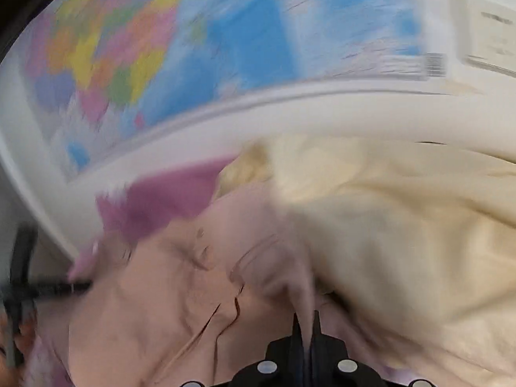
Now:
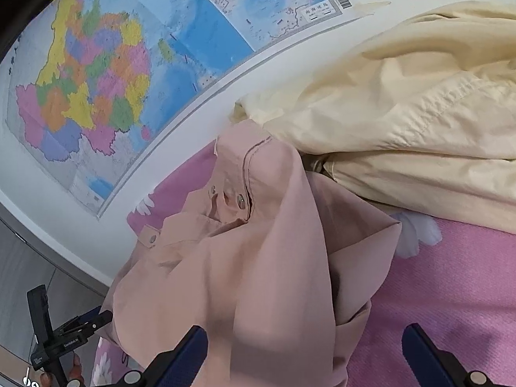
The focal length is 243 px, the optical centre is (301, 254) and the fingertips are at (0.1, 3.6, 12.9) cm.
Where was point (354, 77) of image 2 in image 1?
[433, 211]
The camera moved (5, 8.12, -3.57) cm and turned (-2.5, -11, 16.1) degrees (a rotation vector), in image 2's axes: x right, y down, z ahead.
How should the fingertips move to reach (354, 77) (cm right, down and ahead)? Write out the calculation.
Match in image 1: (433, 211)
Lens distortion: significant, but it mostly cancels in the depth
Without the rotation = (433, 211) rotated by (2.5, 11, -16.1) degrees = (481, 146)
Parallax in x = 481 - 354 = 127 px
Pixels from centre = 481 - 301 = 180 px
Depth = (focal length * move right - pixels from centre * move ahead) / parallax = (243 * 5 - 180 * (-3.57)) / 127 = (1215 - (-642.6)) / 127 = 1857.6 / 127 = 14.6 cm
Right of the camera ~ 4.0 cm
Down from the camera ~ -13.6 cm
From the fingertips = (right, down, depth) - fingertips = (4.0, -13.6, 14.6) - (0.1, 3.6, 12.9) = (3.9, -17.2, 1.7) cm
If I closed now, would that point be between the fingertips? no
